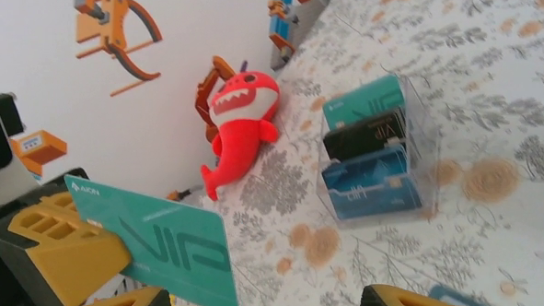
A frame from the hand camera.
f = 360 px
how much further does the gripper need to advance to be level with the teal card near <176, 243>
I'd say 1.8 inches.
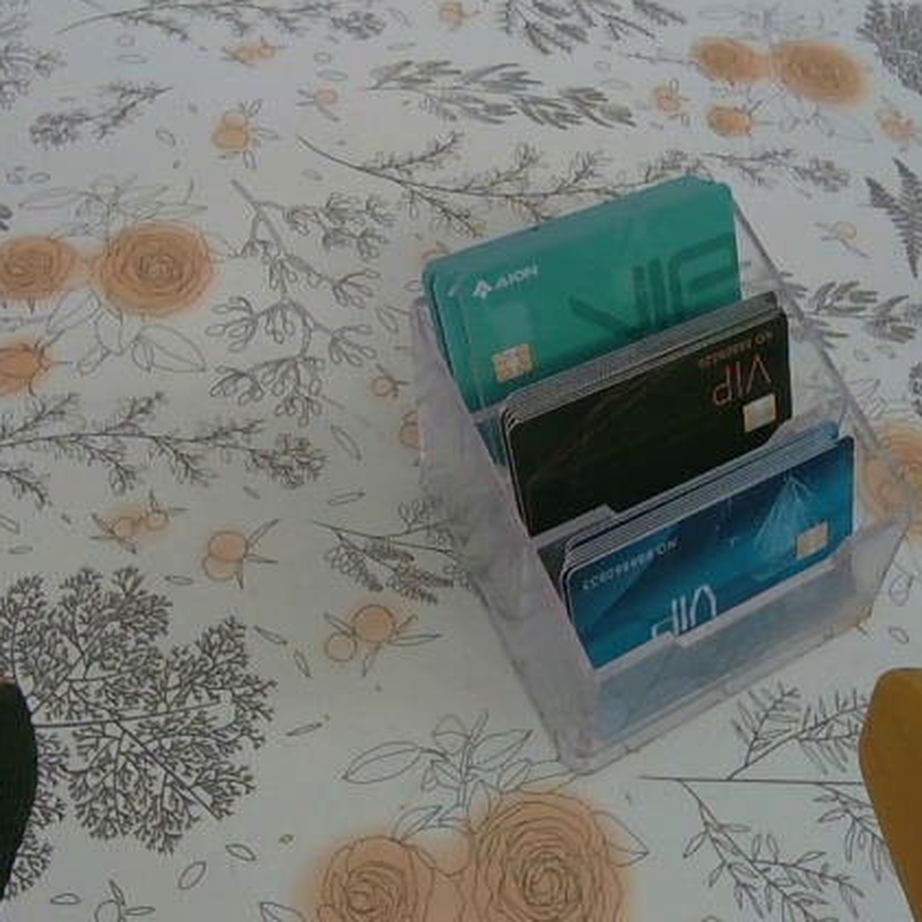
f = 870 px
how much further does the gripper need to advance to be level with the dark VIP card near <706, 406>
I'd say 5.4 inches.
